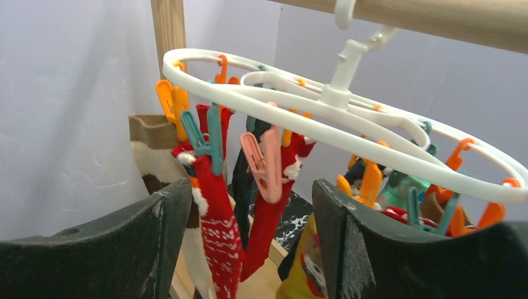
- A robot reported the pink clip at x=264, y=163 as the more distant object compared with the red sock at x=257, y=242. Was that report accurate?
- no
- A list sorted from nearest to farthest from the camera puts the red sock at x=257, y=242 before the pink clip at x=264, y=163. Is that order wrong or correct?
- wrong
